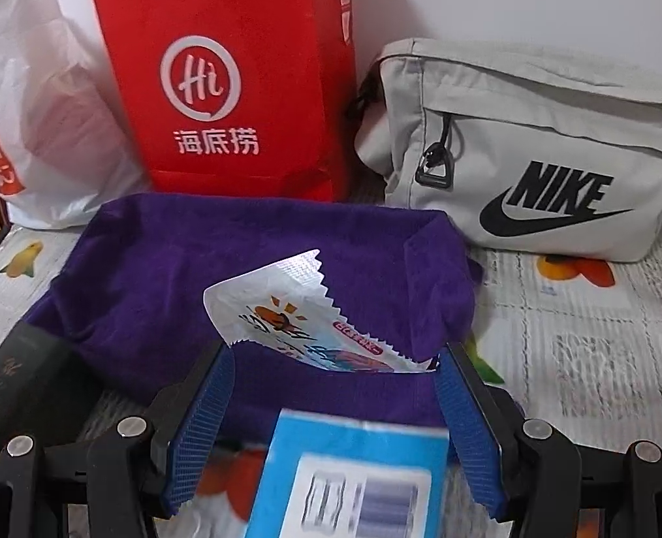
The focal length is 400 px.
(1) What's the distance from my viewpoint to the white snack packet seen at x=307, y=318? Answer in a sentence.
Solution: Judging by eye, the white snack packet seen at x=307, y=318 is 16.4 cm from the camera.
(2) Need depth of the blue tissue box seen at x=340, y=533 from the camera. Answer in a sentence.
Solution: The camera is separated from the blue tissue box seen at x=340, y=533 by 15.2 cm.
(3) Could you check which is nearer to the camera, the dark box seen at x=20, y=390 or the fruit-print bed cover seen at x=621, y=357? Answer in a sentence.
Solution: Of the fruit-print bed cover seen at x=621, y=357 and the dark box seen at x=20, y=390, the one nearer the lens is the dark box.
(4) depth of the grey Nike bag seen at x=536, y=148
Answer in a sentence.
Solution: In camera coordinates, the grey Nike bag seen at x=536, y=148 has a depth of 28.2 cm.
(5) For this image, determine the depth of pixel x=404, y=123. Answer in a sentence.
Solution: The camera is separated from pixel x=404, y=123 by 33.1 cm.
(6) How distant is the fruit-print bed cover seen at x=621, y=357 from the blue tissue box seen at x=340, y=533? Answer in a sentence.
Solution: The distance of the blue tissue box seen at x=340, y=533 from the fruit-print bed cover seen at x=621, y=357 is about 25.4 cm.
